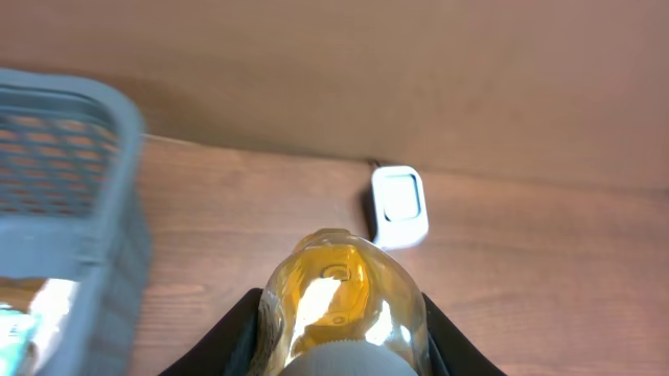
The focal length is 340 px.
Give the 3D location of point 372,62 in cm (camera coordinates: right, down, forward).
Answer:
(5.3, -18.1, 48.4)

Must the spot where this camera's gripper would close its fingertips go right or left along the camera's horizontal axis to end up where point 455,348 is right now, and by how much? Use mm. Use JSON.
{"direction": "right", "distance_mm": 24}

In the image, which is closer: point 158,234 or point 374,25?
point 374,25

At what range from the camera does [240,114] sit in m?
0.57

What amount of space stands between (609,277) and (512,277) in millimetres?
238

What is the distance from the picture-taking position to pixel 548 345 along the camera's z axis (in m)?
0.59

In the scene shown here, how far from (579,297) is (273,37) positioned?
723 millimetres

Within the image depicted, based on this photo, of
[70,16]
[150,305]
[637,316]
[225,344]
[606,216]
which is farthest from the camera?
[606,216]

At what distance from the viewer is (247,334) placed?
0.250 ft

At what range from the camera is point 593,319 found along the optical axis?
2.090 feet

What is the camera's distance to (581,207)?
2.548ft

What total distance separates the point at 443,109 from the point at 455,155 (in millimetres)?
145

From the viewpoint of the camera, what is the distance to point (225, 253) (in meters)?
0.54

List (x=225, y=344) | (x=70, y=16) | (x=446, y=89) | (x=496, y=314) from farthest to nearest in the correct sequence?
(x=496, y=314), (x=446, y=89), (x=70, y=16), (x=225, y=344)

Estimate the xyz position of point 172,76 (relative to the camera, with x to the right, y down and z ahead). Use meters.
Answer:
(-0.241, -0.166, 0.500)

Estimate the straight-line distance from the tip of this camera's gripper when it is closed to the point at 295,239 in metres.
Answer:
0.49

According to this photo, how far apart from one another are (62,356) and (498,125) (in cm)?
64.8

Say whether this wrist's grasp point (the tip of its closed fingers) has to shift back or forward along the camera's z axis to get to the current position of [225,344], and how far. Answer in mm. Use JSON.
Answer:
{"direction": "back", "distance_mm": 30}

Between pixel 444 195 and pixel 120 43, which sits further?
pixel 444 195

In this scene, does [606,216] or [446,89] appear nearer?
[446,89]

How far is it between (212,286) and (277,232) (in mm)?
132

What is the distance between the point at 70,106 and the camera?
0.31 metres

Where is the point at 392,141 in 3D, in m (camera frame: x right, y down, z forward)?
(0.107, -0.089, 0.639)

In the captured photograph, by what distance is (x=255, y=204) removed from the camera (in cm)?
59.6

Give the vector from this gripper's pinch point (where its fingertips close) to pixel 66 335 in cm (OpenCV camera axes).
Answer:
(-17.4, 6.2, 12.3)

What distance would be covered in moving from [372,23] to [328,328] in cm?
42.9

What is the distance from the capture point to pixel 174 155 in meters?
0.61
